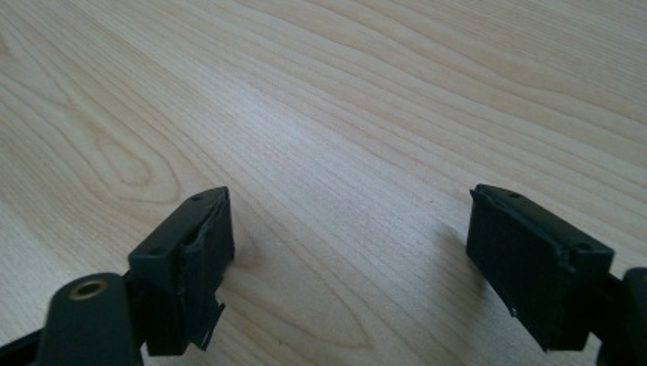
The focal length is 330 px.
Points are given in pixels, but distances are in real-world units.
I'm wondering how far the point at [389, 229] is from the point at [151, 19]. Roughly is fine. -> about 0.15 m
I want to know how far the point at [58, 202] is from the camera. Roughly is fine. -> about 0.11 m
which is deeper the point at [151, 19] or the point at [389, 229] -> the point at [151, 19]
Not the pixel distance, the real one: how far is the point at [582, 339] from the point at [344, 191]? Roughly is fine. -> about 0.07 m
